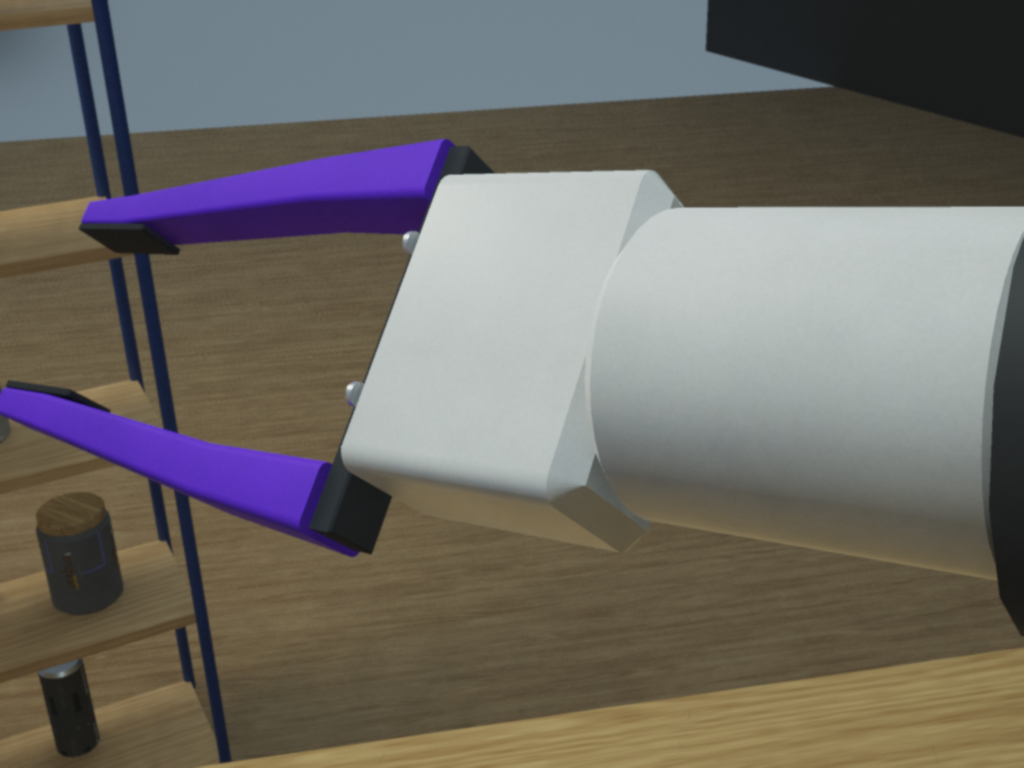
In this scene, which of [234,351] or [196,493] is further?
[234,351]

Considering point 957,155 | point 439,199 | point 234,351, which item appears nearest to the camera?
point 439,199

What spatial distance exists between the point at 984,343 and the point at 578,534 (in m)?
0.085

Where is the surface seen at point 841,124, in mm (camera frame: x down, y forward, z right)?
(-915, 4301, 1162)

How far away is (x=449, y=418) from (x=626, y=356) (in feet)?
0.135

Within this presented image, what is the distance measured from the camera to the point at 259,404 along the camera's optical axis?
2440 millimetres

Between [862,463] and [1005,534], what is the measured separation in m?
0.023

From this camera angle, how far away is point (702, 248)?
0.636 ft

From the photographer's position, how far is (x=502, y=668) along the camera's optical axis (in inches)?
66.65

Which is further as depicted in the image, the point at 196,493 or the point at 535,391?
the point at 196,493

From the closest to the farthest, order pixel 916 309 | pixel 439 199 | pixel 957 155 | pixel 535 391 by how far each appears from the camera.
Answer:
pixel 916 309
pixel 535 391
pixel 439 199
pixel 957 155

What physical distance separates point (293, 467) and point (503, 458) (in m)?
0.056

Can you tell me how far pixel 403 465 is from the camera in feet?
0.729

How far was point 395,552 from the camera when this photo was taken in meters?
1.956

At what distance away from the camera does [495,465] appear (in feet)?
0.689

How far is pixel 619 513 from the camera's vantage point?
0.215 meters

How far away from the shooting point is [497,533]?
1.999 metres

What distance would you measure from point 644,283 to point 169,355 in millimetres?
2585

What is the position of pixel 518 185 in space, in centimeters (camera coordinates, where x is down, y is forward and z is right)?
(-3.8, 23.6, 0.1)

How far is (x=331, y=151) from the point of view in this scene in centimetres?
413.4

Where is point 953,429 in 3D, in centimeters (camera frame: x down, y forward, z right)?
(0.6, 16.3, 5.9)

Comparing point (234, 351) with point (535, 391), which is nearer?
point (535, 391)

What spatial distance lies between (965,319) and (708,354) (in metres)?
0.038
